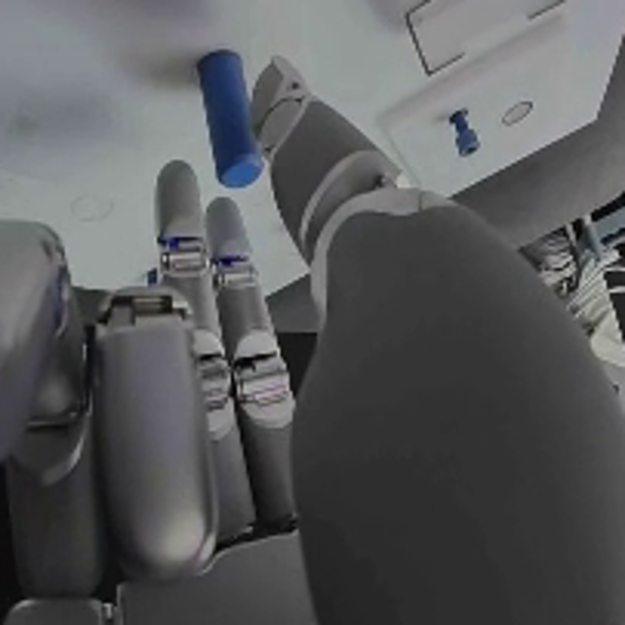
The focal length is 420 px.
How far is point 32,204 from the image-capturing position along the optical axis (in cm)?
17.7

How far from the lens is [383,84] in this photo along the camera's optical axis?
190 millimetres

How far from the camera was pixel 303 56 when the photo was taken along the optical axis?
6.27 inches

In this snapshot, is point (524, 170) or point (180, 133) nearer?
point (180, 133)

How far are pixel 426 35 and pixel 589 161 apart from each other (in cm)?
37.4

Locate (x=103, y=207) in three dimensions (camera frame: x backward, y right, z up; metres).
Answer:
(-0.203, -0.112, 0.044)

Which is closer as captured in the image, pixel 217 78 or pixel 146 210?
pixel 217 78

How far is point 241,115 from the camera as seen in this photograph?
0.410 ft

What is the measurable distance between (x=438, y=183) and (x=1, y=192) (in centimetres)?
29.0

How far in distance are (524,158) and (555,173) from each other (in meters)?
0.090

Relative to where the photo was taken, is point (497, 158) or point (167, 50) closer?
point (167, 50)

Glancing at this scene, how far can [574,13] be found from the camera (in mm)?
168

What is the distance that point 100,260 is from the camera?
25.1 cm

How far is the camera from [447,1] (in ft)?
0.414

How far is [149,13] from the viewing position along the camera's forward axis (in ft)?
0.382

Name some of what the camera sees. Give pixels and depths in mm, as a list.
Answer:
- peg (229, 115): 124 mm

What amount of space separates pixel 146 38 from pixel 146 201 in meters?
0.099

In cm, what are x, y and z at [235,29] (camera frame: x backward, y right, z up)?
(-13.6, -2.9, 8.2)
